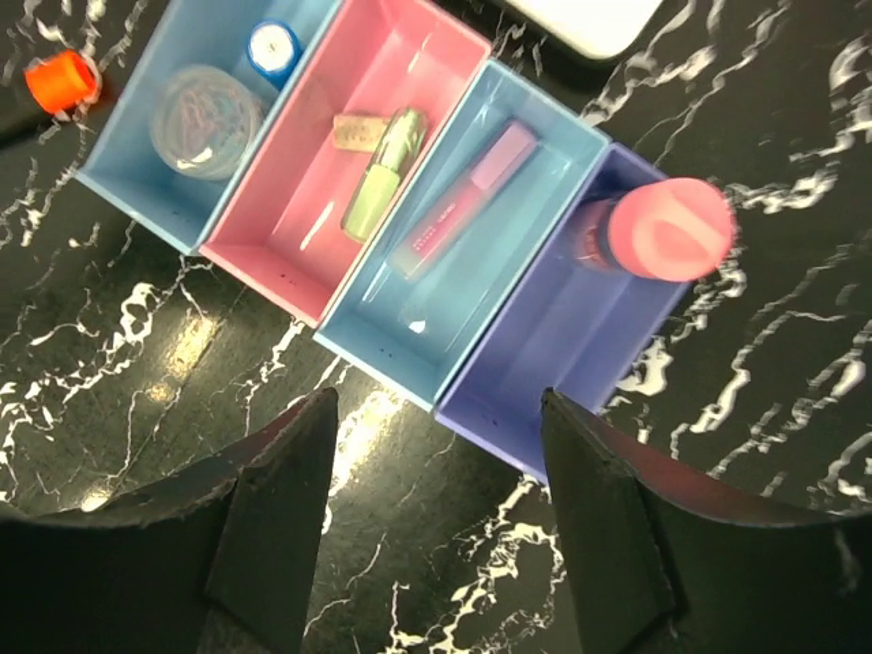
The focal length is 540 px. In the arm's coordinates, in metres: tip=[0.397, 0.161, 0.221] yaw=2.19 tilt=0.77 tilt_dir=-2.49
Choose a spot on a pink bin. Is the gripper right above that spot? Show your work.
Pink bin: at (388, 55)
Going straight down, the gripper lands at: (448, 331)
Error right in the image ≈ -0.035 m
Error up in the image ≈ 0.171 m
Image right, in the arm's axes = (cos(yaw), sin(yaw)) = (cos(2.19), sin(2.19)) = (-0.580, 0.814)
Image up, in the arm's axes = (-sin(yaw), cos(yaw)) = (-0.814, -0.580)
Move = error right × image right + error up × image up = -0.035 × (-0.580, 0.814) + 0.171 × (-0.814, -0.580) = (-0.119, -0.128) m
Target = tip + move = (0.397, 0.161) + (-0.119, -0.128) = (0.278, 0.033) m
Distance to move = √((-0.119)² + (-0.128)²) = 0.175 m
Lined up (within 0.02 m)? 0.175 ≥ 0.02, so no
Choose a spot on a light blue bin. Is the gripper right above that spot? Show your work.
Light blue bin: at (410, 333)
Going straight down, the gripper lands at: (448, 331)
Error right in the image ≈ -0.025 m
Error up in the image ≈ -0.002 m
Image right, in the arm's axes = (cos(yaw), sin(yaw)) = (cos(2.19), sin(2.19)) = (-0.580, 0.814)
Image up, in the arm's axes = (-sin(yaw), cos(yaw)) = (-0.814, -0.580)
Move = error right × image right + error up × image up = -0.025 × (-0.580, 0.814) + (-0.002) × (-0.814, -0.580) = (0.016, -0.019) m
Target = tip + move = (0.397, 0.161) + (0.016, -0.019) = (0.413, 0.142) m
Distance to move = √(0.016² + (-0.019)²) = 0.025 m
Lined up (within 0.02 m)? 0.025 ≥ 0.02, so no
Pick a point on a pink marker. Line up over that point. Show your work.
Pink marker: at (473, 190)
Going straight down, the gripper lands at: (448, 331)
Error right in the image ≈ 0.016 m
Error up in the image ≈ 0.087 m
Image right, in the arm's axes = (cos(yaw), sin(yaw)) = (cos(2.19), sin(2.19)) = (-0.580, 0.814)
Image up, in the arm's axes = (-sin(yaw), cos(yaw)) = (-0.814, -0.580)
Move = error right × image right + error up × image up = 0.016 × (-0.580, 0.814) + 0.087 × (-0.814, -0.580) = (-0.080, -0.037) m
Target = tip + move = (0.397, 0.161) + (-0.080, -0.037) = (0.317, 0.124) m
Distance to move = √((-0.080)² + (-0.037)²) = 0.088 m
Lined up before moving (within 0.02 m)? 0.088 ≥ 0.02, so no
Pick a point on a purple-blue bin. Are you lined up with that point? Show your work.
Purple-blue bin: at (574, 326)
Going straight down, the gripper lands at: (448, 331)
Error right in the image ≈ 0.081 m
Error up in the image ≈ 0.002 m
Image right, in the arm's axes = (cos(yaw), sin(yaw)) = (cos(2.19), sin(2.19)) = (-0.580, 0.814)
Image up, in the arm's axes = (-sin(yaw), cos(yaw)) = (-0.814, -0.580)
Move = error right × image right + error up × image up = 0.081 × (-0.580, 0.814) + 0.002 × (-0.814, -0.580) = (-0.049, 0.065) m
Target = tip + move = (0.397, 0.161) + (-0.049, 0.065) = (0.348, 0.226) m
Distance to move = √((-0.049)² + 0.065²) = 0.081 m
Lined up (within 0.02 m)? 0.081 ≥ 0.02, so no
